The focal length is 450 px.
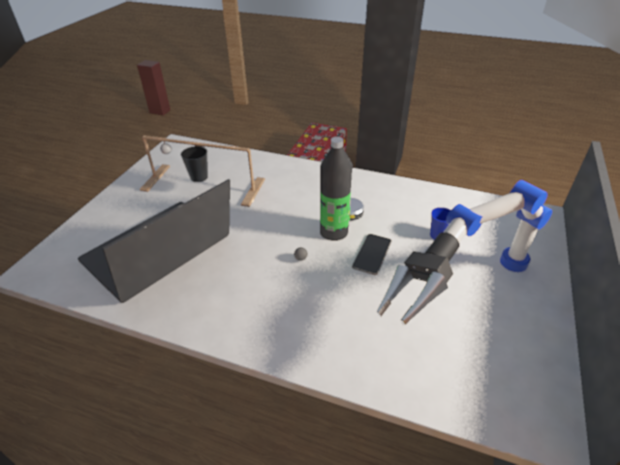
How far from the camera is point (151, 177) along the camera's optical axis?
5.084 feet

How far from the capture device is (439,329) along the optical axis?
1.070 metres

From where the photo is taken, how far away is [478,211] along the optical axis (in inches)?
39.69

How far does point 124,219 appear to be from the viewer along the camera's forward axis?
4.585ft

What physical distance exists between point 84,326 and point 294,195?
1.225 m

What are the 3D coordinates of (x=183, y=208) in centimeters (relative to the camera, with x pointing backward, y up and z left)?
(-108.8, 5.8, 30.9)

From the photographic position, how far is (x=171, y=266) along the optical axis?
120.5 cm

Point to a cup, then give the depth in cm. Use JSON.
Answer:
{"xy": [196, 166], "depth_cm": 138.5}

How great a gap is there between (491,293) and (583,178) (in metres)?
0.457

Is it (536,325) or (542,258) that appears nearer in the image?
(536,325)

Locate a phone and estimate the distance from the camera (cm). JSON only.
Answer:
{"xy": [372, 254], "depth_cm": 125.7}

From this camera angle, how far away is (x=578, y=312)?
3.519 ft

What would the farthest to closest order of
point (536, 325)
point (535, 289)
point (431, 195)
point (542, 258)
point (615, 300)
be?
point (431, 195), point (542, 258), point (535, 289), point (536, 325), point (615, 300)

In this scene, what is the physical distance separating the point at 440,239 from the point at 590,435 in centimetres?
47.0

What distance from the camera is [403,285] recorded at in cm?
95.9

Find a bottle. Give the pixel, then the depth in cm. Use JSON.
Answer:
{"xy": [335, 192], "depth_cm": 119.5}

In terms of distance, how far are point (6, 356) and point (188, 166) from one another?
1276mm

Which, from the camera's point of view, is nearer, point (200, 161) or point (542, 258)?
point (542, 258)

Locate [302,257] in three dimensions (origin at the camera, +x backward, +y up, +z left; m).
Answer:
(-1.227, -0.068, 0.020)

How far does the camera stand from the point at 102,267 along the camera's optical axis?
4.008ft
